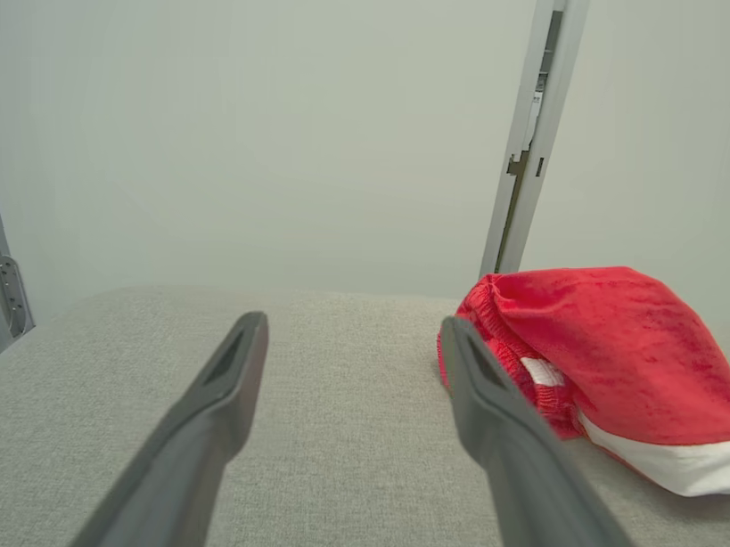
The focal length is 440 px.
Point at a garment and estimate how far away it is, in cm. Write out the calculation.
Position in the image: (608, 353)
Endpoints: (592, 441), (702, 322)
Size in pixels = √((702 - 592)² + (441 - 322)²) = 162 px
True size ≈ 10.0 cm
Distance = focal length × true size / size in pixels = 440 × 10.0 / 162 = 27.2 cm
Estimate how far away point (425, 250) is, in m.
0.89
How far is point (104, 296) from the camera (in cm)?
50.7
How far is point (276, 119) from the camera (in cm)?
77.8
